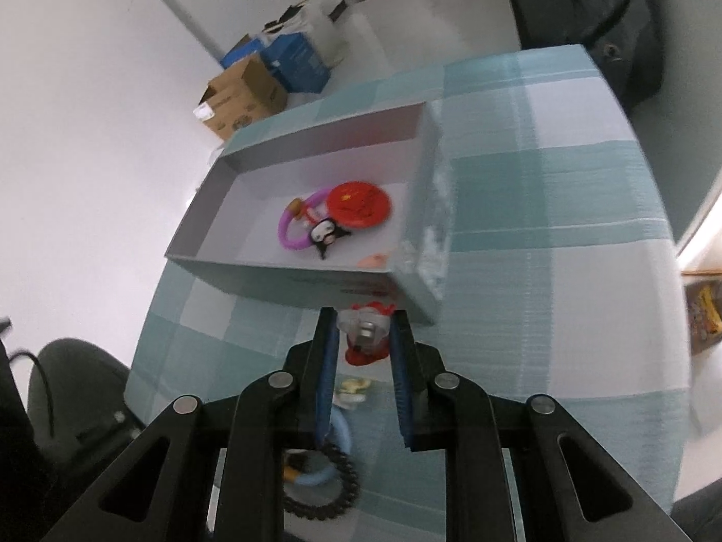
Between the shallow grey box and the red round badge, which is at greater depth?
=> the shallow grey box
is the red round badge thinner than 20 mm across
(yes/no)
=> no
